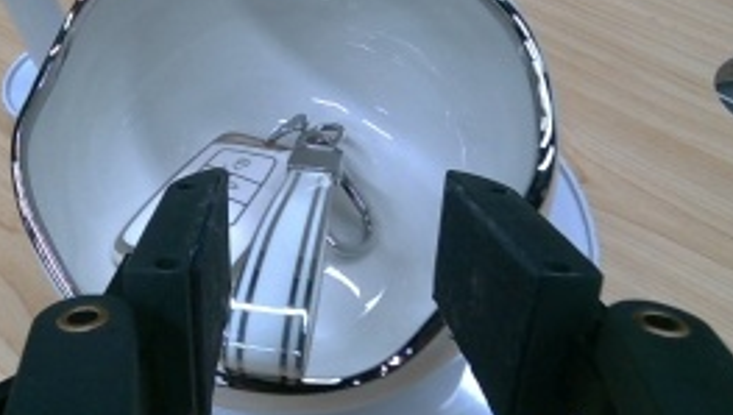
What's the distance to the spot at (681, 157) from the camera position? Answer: Approximately 257 millimeters.
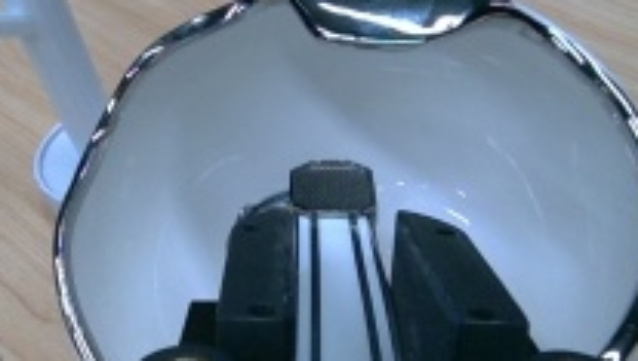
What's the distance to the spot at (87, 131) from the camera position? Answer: Approximately 255 millimeters.
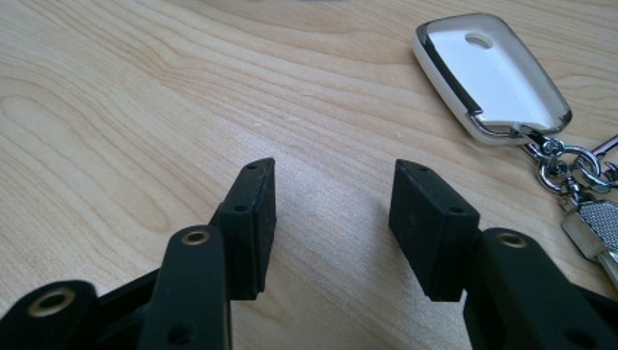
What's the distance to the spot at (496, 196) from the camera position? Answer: Approximately 115 millimeters.
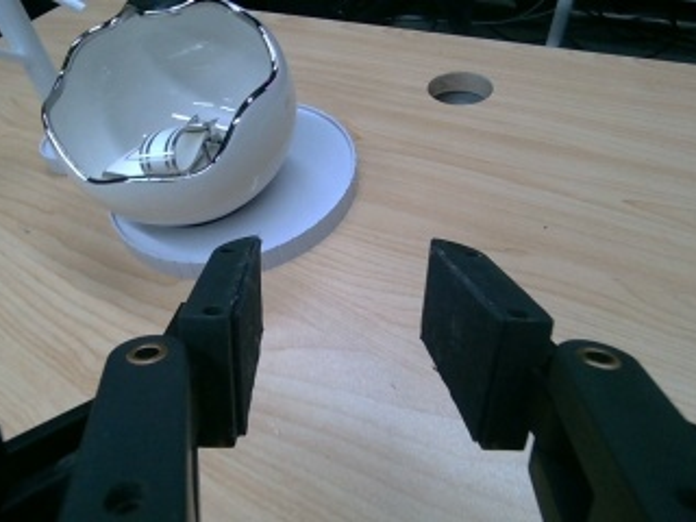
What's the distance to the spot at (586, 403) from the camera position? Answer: Approximately 63 millimeters.
